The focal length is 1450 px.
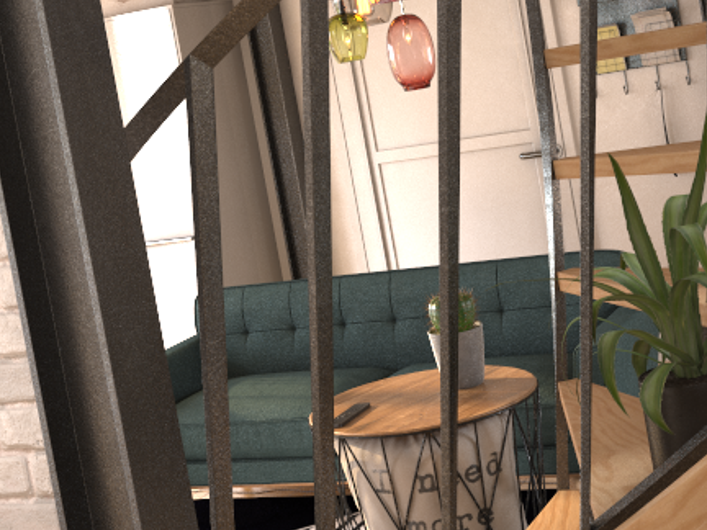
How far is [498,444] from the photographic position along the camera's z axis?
4026mm

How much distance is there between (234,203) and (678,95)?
219 cm

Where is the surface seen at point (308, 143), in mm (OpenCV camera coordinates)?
(-65, -176, 2082)

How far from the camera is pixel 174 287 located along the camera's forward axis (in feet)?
23.1

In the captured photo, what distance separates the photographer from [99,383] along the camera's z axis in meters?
2.07

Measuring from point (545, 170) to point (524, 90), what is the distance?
12.3 ft

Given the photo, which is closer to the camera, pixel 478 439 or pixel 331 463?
pixel 331 463

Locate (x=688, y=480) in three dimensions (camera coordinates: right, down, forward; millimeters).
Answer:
(459, 293, 2022)

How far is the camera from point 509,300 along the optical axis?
17.6 feet

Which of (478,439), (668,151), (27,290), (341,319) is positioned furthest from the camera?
(341,319)

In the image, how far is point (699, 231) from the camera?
82.1 inches

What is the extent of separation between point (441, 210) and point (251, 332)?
3.87 metres

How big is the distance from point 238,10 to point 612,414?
3.69ft

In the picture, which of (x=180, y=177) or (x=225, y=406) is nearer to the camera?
(x=225, y=406)

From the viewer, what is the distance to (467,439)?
399 cm

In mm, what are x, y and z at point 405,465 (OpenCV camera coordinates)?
(140, 538, 3996)

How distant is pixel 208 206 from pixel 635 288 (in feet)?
2.24

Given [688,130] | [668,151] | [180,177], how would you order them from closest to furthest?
[668,151]
[688,130]
[180,177]

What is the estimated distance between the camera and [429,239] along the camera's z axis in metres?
7.05

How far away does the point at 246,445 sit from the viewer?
17.3ft

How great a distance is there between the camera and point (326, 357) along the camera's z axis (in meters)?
2.16

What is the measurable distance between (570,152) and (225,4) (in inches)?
74.9
